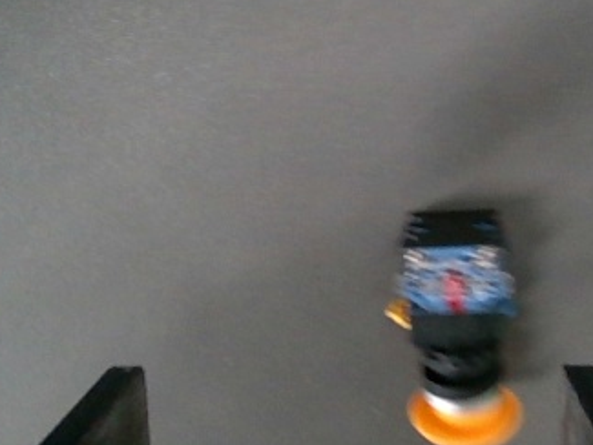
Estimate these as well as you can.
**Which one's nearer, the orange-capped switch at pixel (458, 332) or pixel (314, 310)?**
orange-capped switch at pixel (458, 332)

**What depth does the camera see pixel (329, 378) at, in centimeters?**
28.7

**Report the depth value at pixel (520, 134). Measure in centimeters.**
22.7

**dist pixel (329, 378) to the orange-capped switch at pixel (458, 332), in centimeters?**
7.3

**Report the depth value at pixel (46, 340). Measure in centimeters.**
30.7

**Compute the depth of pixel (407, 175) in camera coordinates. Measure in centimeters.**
24.3

